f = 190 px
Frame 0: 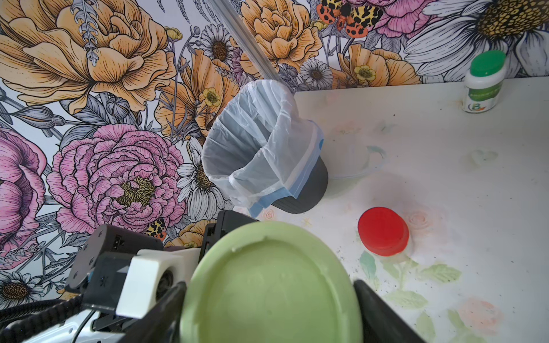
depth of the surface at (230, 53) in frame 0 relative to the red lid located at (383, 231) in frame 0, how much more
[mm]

354 millimeters

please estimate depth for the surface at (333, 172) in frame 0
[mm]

539 millimeters

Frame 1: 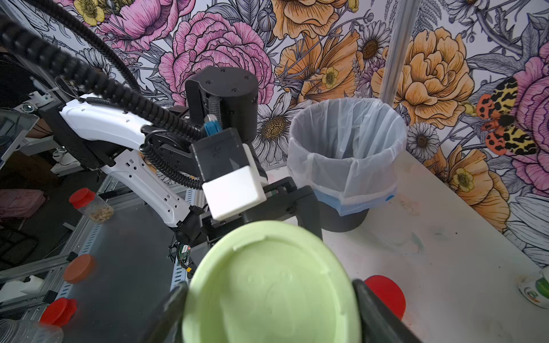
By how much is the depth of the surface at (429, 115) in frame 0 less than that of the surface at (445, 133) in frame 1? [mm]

110 millimeters

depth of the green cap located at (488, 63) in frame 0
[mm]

326 millimeters

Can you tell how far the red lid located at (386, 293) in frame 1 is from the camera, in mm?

328 millimeters

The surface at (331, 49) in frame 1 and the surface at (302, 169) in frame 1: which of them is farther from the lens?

the surface at (331, 49) in frame 1

